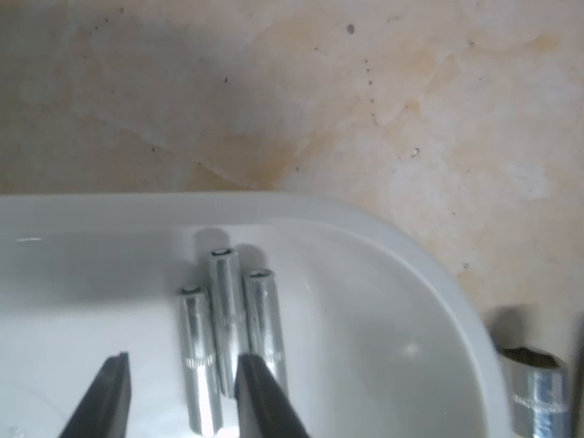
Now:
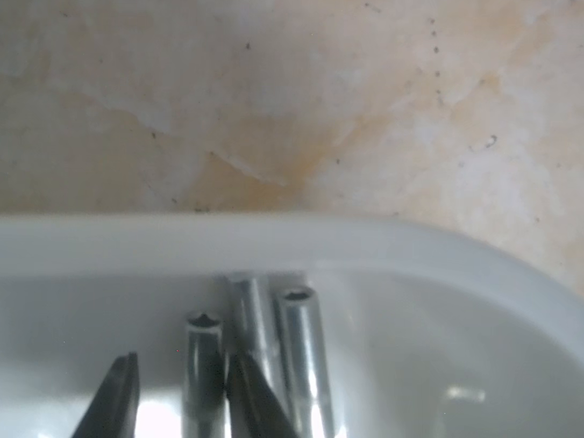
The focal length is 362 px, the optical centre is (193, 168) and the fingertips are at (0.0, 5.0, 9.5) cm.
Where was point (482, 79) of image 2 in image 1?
[406, 105]
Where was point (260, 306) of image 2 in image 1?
[231, 281]
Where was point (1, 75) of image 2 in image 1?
[33, 103]
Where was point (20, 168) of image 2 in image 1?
[47, 176]
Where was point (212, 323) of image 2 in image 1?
[196, 290]
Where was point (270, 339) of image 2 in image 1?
[238, 308]
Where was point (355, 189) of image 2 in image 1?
[312, 190]
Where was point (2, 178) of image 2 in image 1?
[33, 184]
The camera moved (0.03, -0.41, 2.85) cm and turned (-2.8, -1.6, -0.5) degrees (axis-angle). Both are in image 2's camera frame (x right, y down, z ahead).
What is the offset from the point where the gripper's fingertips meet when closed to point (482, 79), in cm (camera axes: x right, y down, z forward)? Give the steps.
Same point in image 1: (406, 105)
Lens distortion: small
Corrected for the turn = (406, 105) rotated by (2.8, 1.6, 0.5) degrees = (423, 87)
Parallax in x = 423 - 482 = -59 px
Pixels from centre = 423 - 193 = 230 px
Depth = (focal length * move right - pixels from centre * move ahead) / parallax = (362 * 0.03 - 230 * 2.85) / (-59) = (10.86 - 655.5) / (-59) = -644.64 / (-59) = 10.9 cm
Right of the camera ~ 8.8 cm
Down from the camera ~ -2.5 cm
From the fingertips = (right, down, depth) - fingertips = (8.8, -2.5, 10.9) - (0.0, 5.0, 9.5) = (8.8, -7.5, 1.4) cm
If I closed now, would that point be between the fingertips? no
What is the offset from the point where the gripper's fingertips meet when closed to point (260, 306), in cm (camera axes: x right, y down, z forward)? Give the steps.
Same point in image 1: (231, 281)
Lens distortion: small
Corrected for the turn = (231, 281) rotated by (2.8, 1.6, 0.5) degrees = (240, 263)
Parallax in y = 263 - 306 = -43 px
Pixels from centre = 263 - 168 = 95 px
Depth = (focal length * move down - pixels from centre * move ahead) / parallax = (362 * (-0.41) - 95 * 2.85) / (-43) = (-148.42 - 270.75) / (-43) = -419.17 / (-43) = 9.7 cm
Right of the camera ~ 1.8 cm
Down from the camera ~ 3.5 cm
From the fingertips = (right, down, depth) - fingertips = (1.8, 3.5, 9.7) - (0.0, 5.0, 9.5) = (1.8, -1.5, 0.2) cm
If I closed now, would that point be between the fingertips? maybe
